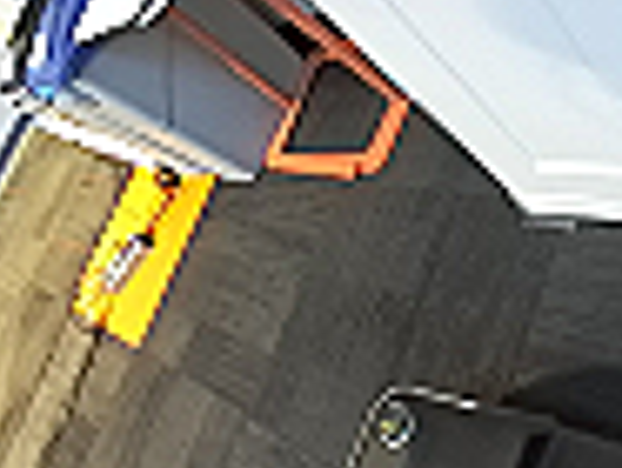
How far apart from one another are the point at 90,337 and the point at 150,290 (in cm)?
36.8

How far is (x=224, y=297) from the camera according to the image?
5.604 feet

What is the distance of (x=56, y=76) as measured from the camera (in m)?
1.433

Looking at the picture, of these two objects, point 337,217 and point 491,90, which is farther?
point 337,217

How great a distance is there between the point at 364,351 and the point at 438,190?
1.301 feet

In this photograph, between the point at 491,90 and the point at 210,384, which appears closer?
the point at 491,90

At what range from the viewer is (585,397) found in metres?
0.929

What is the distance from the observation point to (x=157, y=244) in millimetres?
2074

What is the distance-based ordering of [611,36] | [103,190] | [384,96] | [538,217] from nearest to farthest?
[611,36], [538,217], [384,96], [103,190]

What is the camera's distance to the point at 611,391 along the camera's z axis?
0.906 m

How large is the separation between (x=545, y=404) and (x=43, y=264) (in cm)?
243.9

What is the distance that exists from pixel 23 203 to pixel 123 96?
2181 mm

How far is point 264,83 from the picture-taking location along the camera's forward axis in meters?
1.708

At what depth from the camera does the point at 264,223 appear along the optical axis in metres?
1.730

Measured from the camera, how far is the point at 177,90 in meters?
1.587

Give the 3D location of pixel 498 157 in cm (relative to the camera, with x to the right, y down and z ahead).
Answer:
(31.8, -13.1, 97.4)

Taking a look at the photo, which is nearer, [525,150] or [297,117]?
[525,150]

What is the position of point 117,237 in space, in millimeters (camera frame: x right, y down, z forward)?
(-739, 12, 2287)

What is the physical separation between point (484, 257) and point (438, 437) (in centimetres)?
47.6

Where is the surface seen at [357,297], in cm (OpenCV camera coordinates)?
(11.0, 14.7, 135.5)

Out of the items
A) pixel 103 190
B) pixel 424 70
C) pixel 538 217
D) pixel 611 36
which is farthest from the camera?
pixel 103 190

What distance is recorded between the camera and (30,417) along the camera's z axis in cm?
220.3

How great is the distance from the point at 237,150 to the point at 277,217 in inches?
9.37
